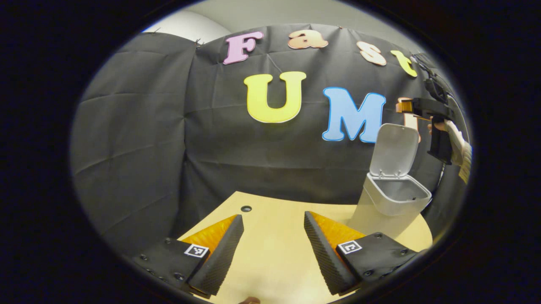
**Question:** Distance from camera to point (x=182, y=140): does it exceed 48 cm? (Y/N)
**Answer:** Y

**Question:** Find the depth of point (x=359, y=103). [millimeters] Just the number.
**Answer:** 544

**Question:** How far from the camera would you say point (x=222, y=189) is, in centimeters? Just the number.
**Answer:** 85.6

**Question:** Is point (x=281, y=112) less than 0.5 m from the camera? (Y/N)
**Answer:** N

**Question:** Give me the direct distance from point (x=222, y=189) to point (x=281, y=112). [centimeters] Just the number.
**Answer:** 66.8

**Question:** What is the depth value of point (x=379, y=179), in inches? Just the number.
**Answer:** 13.9

